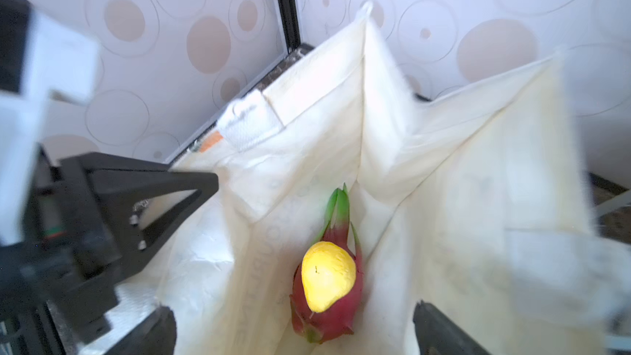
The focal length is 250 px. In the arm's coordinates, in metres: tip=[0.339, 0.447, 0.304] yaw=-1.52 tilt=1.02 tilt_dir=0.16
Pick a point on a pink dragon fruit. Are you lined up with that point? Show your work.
Pink dragon fruit: at (332, 318)
Going straight down, the gripper lands at: (323, 330)
Gap right in the picture: about 0.010 m
Gap up in the picture: about 0.009 m
Picture right, in the arm's axes = (cos(yaw), sin(yaw)) = (cos(-1.52), sin(-1.52)) = (0.051, -0.999)
Picture up, in the arm's axes = (-sin(yaw), cos(yaw)) = (0.999, 0.051)
Move = gap right * picture right + gap up * picture up = 0.010 * (0.051, -0.999) + 0.009 * (0.999, 0.051) = (0.010, -0.010) m
Target = tip + move = (0.339, 0.447) + (0.010, -0.010) = (0.349, 0.437) m
Distance to move = sqrt(0.010^2 + (-0.010)^2) = 0.014 m
Lined up (within 0.02 m)? 0.014 < 0.02, so yes
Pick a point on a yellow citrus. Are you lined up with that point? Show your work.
Yellow citrus: at (327, 276)
Going straight down, the gripper lands at: (323, 330)
Gap right in the picture: about 0.010 m
Gap up in the picture: about 0.041 m
Picture right, in the arm's axes = (cos(yaw), sin(yaw)) = (cos(-1.52), sin(-1.52)) = (0.051, -0.999)
Picture up, in the arm's axes = (-sin(yaw), cos(yaw)) = (0.999, 0.051)
Move = gap right * picture right + gap up * picture up = 0.010 * (0.051, -0.999) + 0.041 * (0.999, 0.051) = (0.041, -0.008) m
Target = tip + move = (0.339, 0.447) + (0.041, -0.008) = (0.380, 0.439) m
Distance to move = sqrt(0.041^2 + (-0.008)^2) = 0.042 m
Lined up (within 0.02 m)? 0.042 >= 0.02, so no
